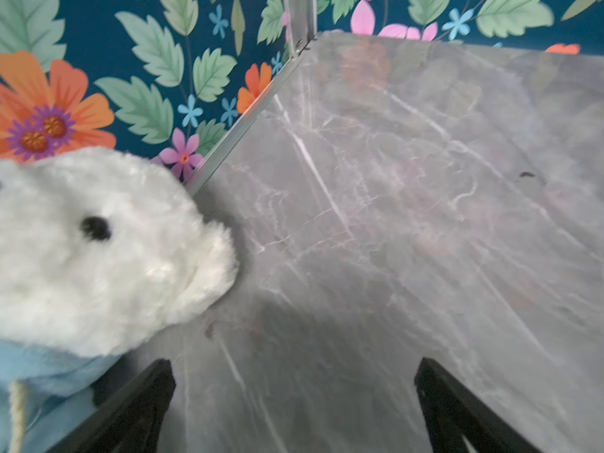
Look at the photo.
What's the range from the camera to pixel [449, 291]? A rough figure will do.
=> 7 in
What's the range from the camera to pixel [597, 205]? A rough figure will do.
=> 8 in
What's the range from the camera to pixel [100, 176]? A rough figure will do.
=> 5 in
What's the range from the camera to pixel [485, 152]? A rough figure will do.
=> 9 in
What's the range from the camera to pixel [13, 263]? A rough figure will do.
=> 4 in
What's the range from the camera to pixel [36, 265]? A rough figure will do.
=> 4 in
